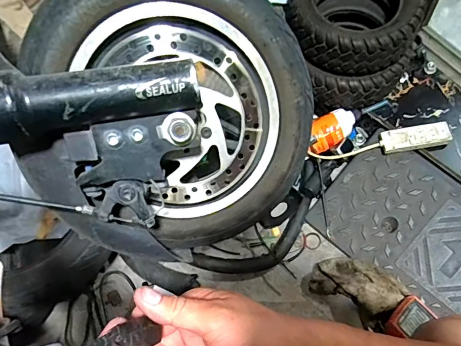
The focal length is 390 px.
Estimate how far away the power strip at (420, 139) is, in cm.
81.8
